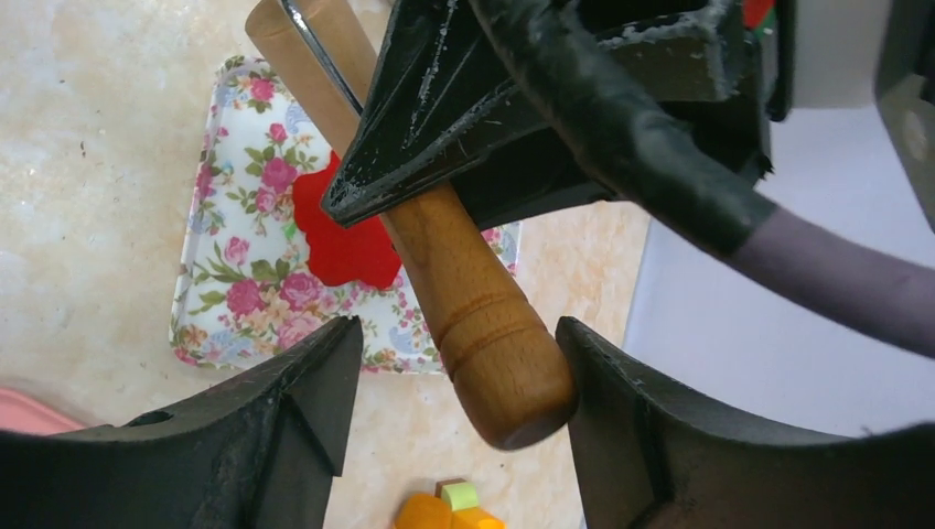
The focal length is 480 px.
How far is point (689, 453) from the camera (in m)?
0.06
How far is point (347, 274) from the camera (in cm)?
38.5
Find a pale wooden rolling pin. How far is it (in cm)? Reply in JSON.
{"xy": [501, 355], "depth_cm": 11.1}
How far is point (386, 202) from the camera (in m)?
0.15
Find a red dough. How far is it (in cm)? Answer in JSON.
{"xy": [352, 256], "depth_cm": 38.6}
